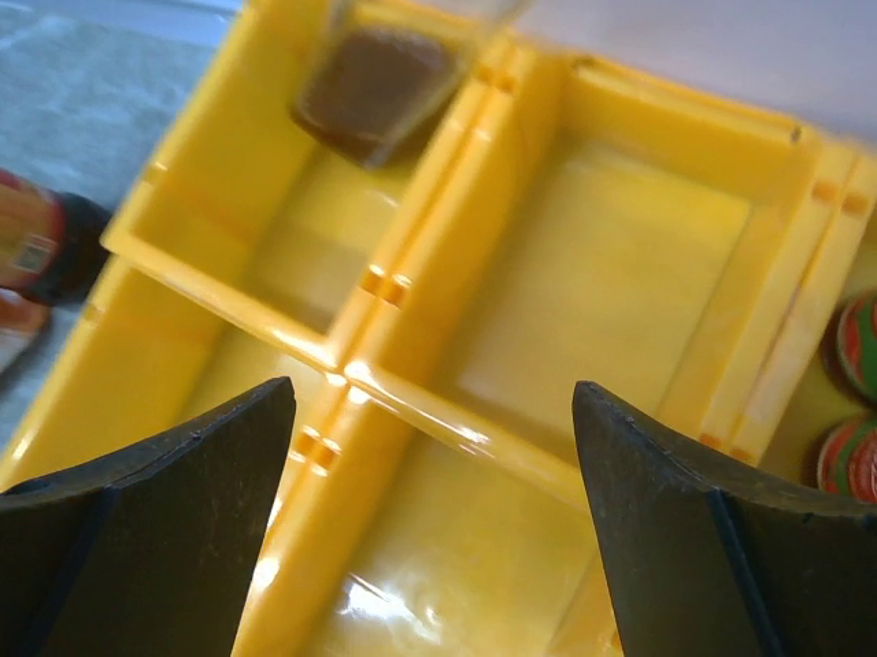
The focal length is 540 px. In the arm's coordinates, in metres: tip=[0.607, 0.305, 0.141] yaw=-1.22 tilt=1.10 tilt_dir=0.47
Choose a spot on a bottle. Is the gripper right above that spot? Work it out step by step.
Bottle: pixel (52, 256)
Spot straight below the gripper: (462, 403)
Offset right in the picture ≈ -0.221 m
Offset up in the picture ≈ 0.078 m
Picture right, in the arm's axes = (cos(yaw), sin(yaw)) = (cos(-1.22), sin(-1.22)) = (0.344, -0.939)
Picture up, in the arm's axes = (-sin(yaw), cos(yaw)) = (0.939, 0.344)
Move = offset right × picture right + offset up × picture up = -0.221 × (0.344, -0.939) + 0.078 × (0.939, 0.344) = (-0.003, 0.234) m
Target = tip + move = (0.607, 0.305) + (-0.003, 0.234) = (0.604, 0.539) m
Distance to move = √((-0.003)² + 0.234²) = 0.234 m
Lined up (within 0.02 m)? 0.234 ≥ 0.02, so no
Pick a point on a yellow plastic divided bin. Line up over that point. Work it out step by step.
Yellow plastic divided bin: pixel (644, 236)
Spot straight below the gripper: (462, 403)
Offset right in the picture ≈ 0.074 m
Offset up in the picture ≈ 0.082 m
Picture right, in the arm's axes = (cos(yaw), sin(yaw)) = (cos(-1.22), sin(-1.22)) = (0.344, -0.939)
Picture up, in the arm's axes = (-sin(yaw), cos(yaw)) = (0.939, 0.344)
Move = offset right × picture right + offset up × picture up = 0.074 × (0.344, -0.939) + 0.082 × (0.939, 0.344) = (0.102, -0.041) m
Target = tip + move = (0.607, 0.305) + (0.102, -0.041) = (0.709, 0.264) m
Distance to move = √(0.102² + (-0.041)²) = 0.110 m
Lined up to begin with (within 0.02 m)? 0.110 ≥ 0.02, so no
